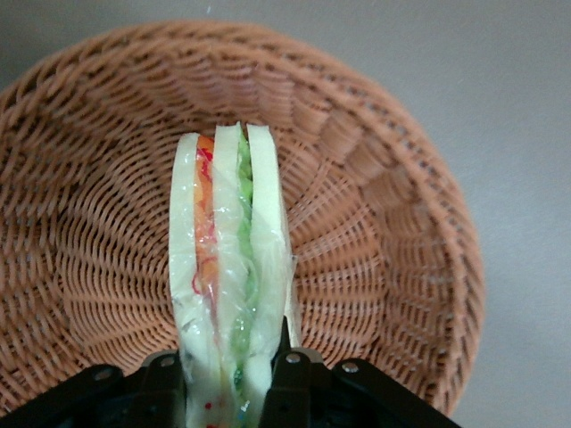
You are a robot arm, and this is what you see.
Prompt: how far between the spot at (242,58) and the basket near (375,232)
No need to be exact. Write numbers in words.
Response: Twelve centimetres.

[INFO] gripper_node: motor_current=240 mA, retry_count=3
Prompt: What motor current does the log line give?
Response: The log line gives a motor current of 240 mA.

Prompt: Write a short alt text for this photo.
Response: A black gripper holds a wrapped sandwich over a round woven basket on a grey surface.

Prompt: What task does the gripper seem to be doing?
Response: Picking or placing a wrapped sandwich

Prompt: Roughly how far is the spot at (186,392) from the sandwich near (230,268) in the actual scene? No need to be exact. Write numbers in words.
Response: Four centimetres.

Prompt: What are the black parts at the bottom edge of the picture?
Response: They are the jaws of a gripper.

